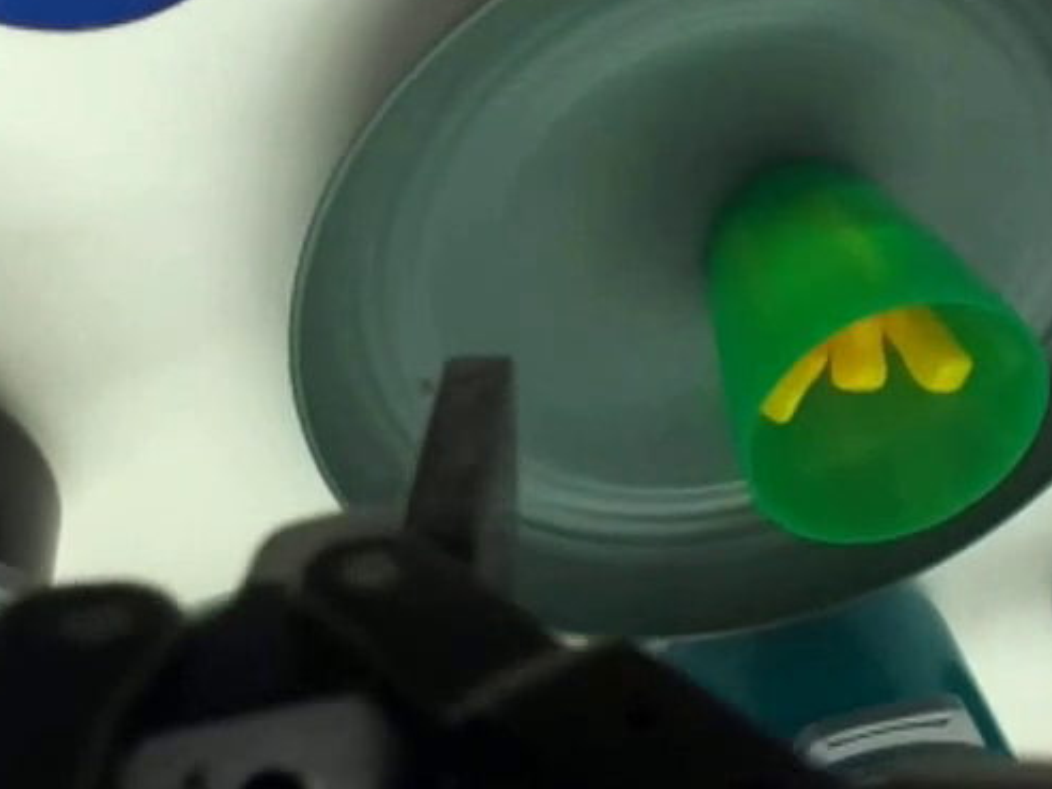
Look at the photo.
Prompt: How wide must the gripper open to fit around the green cup? In inches, please.
Response: Somewhere near 3.8 inches.

Prompt: I'd like to know the distance between the green cup @ [892, 456] and the gray-green plate @ [884, 28]. In inches, please.
Response: roughly 4.4 inches

Prompt: Quick one: depth of the green cup? In inches, please.
Response: Maybe 16.3 inches.

Prompt: Give me the range from the camera to the gray-green plate. In inches, please.
Response: Depth: 16.2 inches.

